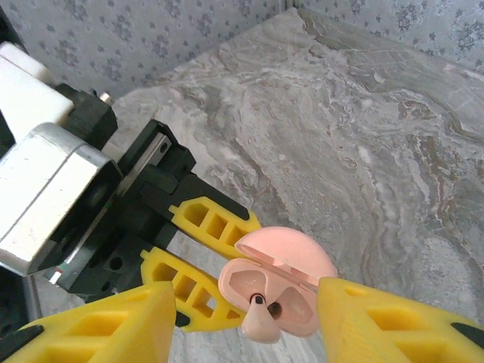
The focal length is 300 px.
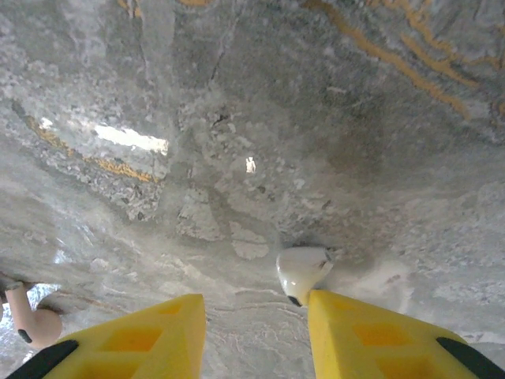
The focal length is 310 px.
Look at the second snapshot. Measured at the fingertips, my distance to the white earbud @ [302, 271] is 0.7 inches.
